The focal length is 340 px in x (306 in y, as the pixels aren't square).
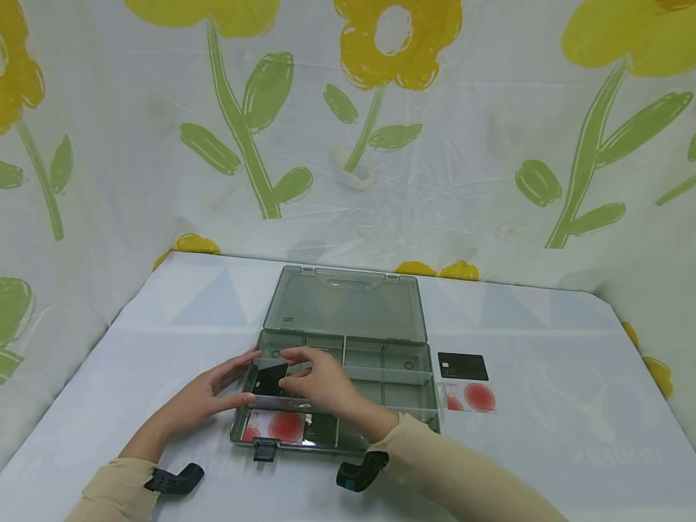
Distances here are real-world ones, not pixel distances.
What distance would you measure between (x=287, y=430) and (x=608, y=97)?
29.17 inches

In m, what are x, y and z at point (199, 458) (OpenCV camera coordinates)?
(-0.209, 0.307, 0.477)

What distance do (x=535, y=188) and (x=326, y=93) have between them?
41.6cm

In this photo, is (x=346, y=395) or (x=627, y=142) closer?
(x=346, y=395)

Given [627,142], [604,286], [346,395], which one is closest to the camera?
[346,395]

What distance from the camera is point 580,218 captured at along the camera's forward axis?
2.170 ft

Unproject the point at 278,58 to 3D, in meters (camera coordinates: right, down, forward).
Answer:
(-0.105, -0.338, 0.508)

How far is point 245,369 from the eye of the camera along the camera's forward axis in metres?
0.548

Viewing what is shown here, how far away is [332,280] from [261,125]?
0.365 m

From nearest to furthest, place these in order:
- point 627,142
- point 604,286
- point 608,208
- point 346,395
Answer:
point 346,395 < point 627,142 < point 608,208 < point 604,286

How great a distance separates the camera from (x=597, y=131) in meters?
0.548

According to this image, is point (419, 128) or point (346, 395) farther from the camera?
point (419, 128)

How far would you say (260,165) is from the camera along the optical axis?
0.634 metres

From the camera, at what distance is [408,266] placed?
2.524ft

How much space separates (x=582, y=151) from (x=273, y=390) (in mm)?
671

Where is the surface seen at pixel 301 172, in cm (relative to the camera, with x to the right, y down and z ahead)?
(-9.0, -18.8, 65.0)

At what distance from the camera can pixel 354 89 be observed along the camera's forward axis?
0.536 m

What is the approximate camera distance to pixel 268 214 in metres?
0.713

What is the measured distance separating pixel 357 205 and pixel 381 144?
5.54 inches

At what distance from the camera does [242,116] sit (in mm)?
576

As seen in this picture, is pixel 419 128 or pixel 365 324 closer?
pixel 419 128

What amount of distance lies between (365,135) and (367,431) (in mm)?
500

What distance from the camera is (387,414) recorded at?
40.9 cm
